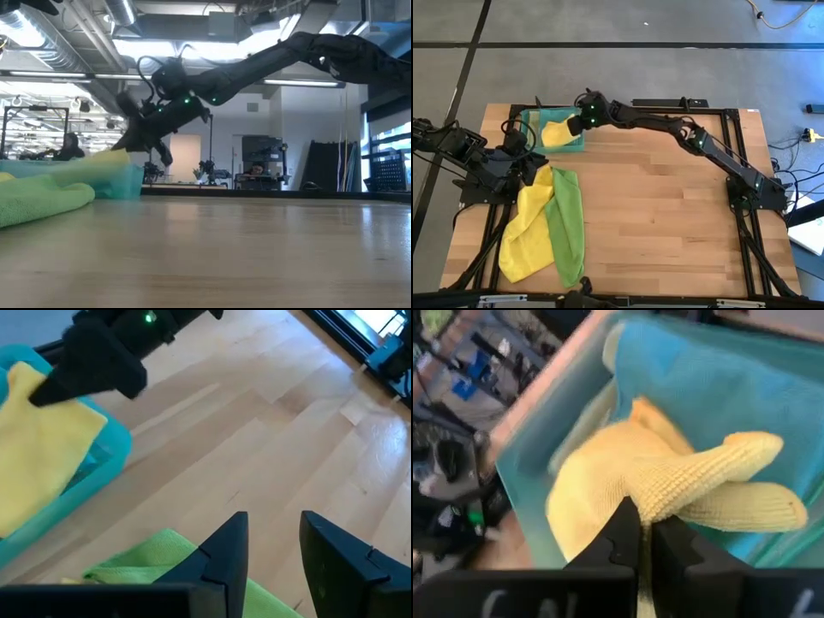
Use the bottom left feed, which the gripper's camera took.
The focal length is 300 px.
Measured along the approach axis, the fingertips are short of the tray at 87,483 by 0.199 meters.
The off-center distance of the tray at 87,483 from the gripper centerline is 0.180 meters to the left.
